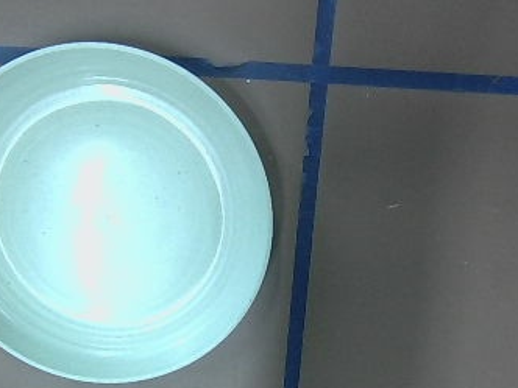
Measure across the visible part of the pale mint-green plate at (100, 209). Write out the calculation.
True size ≈ 19.3 cm
Edge pixels: (66, 378), (133, 48)
Apparent size = √((133 - 66)² + (378 - 48)²) = 337 px
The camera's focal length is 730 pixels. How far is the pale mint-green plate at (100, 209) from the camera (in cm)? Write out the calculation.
Distance = focal length · true size / apparent size = 730 · 19.3 / 337 = 41.8 cm
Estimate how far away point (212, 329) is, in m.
0.438
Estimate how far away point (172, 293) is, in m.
0.444
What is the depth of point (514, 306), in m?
0.454
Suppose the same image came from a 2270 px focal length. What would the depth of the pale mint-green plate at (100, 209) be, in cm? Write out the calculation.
Distance = focal length · true size / apparent size = 2270 · 19.3 / 337 = 130.0 cm
